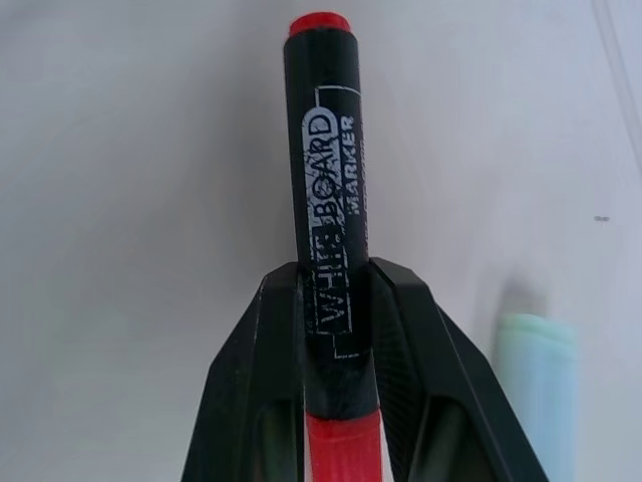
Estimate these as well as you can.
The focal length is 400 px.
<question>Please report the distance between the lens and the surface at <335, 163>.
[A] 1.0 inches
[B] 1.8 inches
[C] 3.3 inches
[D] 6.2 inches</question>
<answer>[C] 3.3 inches</answer>
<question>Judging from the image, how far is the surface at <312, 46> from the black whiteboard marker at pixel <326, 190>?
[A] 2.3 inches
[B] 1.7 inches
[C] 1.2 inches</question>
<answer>[C] 1.2 inches</answer>
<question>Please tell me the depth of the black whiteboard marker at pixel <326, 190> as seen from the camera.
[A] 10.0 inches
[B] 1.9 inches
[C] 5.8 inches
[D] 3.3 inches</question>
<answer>[D] 3.3 inches</answer>
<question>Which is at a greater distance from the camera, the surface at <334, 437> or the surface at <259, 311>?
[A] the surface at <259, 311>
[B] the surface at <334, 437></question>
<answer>[B] the surface at <334, 437></answer>
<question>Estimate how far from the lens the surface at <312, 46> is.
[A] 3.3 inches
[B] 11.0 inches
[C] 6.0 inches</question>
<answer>[A] 3.3 inches</answer>
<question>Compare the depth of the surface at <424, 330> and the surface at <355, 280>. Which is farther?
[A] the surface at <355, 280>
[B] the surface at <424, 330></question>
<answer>[A] the surface at <355, 280></answer>
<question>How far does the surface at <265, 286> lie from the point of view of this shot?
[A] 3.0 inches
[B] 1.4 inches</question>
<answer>[A] 3.0 inches</answer>
